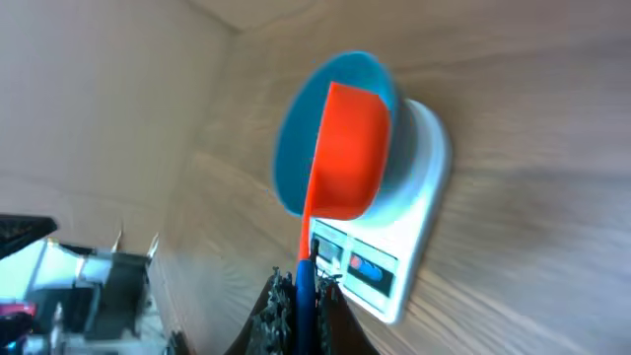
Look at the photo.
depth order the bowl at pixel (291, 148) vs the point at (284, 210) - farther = the point at (284, 210)
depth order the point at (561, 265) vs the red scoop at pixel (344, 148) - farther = the point at (561, 265)
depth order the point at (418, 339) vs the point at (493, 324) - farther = the point at (418, 339)
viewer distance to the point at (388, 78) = 26 centimeters
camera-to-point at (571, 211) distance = 23 centimeters
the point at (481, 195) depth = 28 centimeters
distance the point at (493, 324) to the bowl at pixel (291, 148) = 26 centimeters
